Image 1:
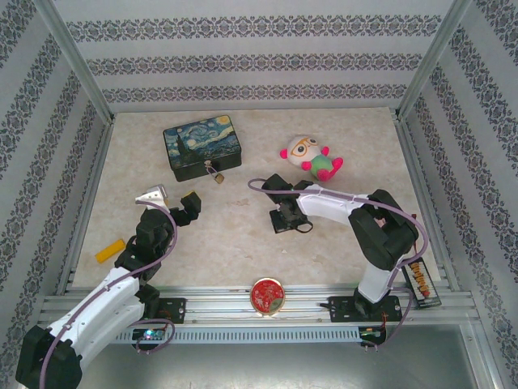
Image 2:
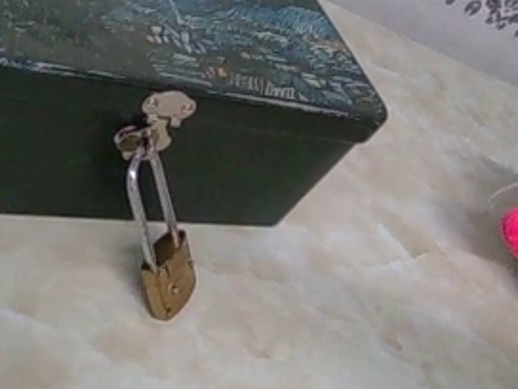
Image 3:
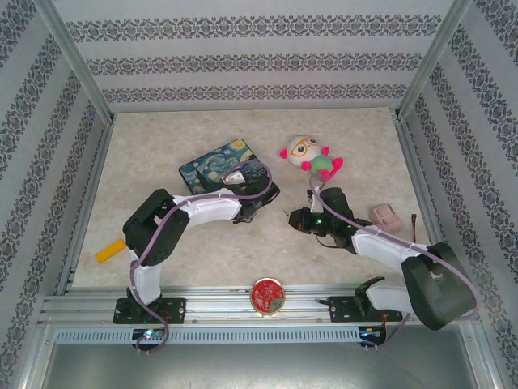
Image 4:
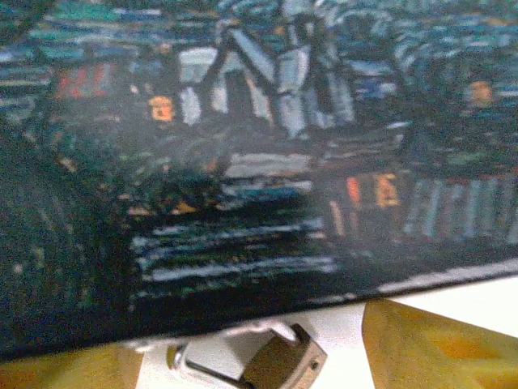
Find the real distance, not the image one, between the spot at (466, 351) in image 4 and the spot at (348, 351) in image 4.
~7.1 cm
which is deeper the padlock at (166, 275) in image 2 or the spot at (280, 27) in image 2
Looks like the spot at (280, 27) in image 2.
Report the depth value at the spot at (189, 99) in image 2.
28.4 cm.
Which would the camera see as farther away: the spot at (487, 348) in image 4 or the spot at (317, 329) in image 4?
Farther: the spot at (317, 329) in image 4
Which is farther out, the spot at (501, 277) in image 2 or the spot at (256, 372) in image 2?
the spot at (501, 277) in image 2
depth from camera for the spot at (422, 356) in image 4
Around 6.2 cm.
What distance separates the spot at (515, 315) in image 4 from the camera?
About 14.1 cm.
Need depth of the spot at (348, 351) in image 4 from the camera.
I'd estimate 12.6 cm.
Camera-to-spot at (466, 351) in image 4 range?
6.2 cm from the camera.
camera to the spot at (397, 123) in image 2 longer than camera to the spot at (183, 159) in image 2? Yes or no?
yes
